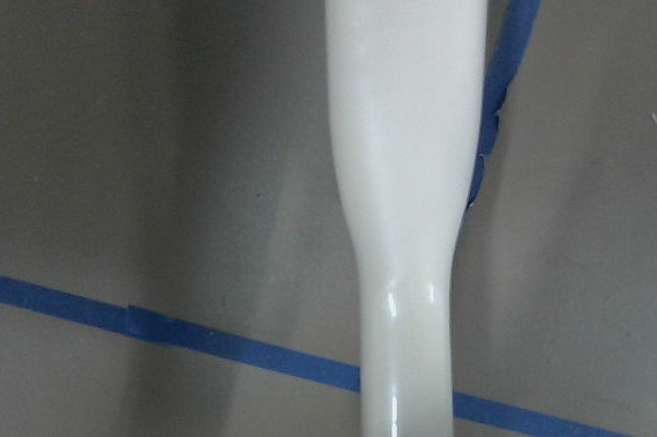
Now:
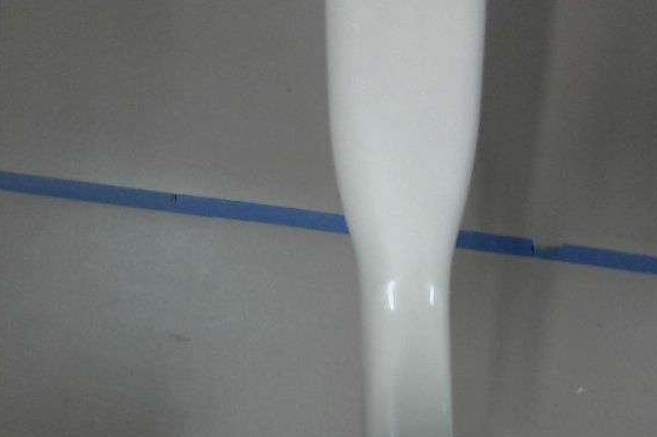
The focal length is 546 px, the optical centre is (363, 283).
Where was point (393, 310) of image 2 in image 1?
moved
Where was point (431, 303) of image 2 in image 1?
moved
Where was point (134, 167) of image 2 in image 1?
out of view
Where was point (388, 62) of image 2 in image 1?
moved
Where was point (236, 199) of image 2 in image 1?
out of view
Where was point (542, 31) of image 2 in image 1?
out of view
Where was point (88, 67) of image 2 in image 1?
out of view
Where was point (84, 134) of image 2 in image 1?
out of view
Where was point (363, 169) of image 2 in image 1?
moved
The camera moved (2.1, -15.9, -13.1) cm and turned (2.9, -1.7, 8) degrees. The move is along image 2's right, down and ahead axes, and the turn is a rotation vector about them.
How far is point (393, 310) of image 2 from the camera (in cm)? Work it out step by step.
In image 1: it moved, so can't triangulate
Estimated depth ≈ 13.5 cm
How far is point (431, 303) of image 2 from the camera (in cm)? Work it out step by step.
In image 1: it moved, so can't triangulate
Estimated depth ≈ 13.6 cm
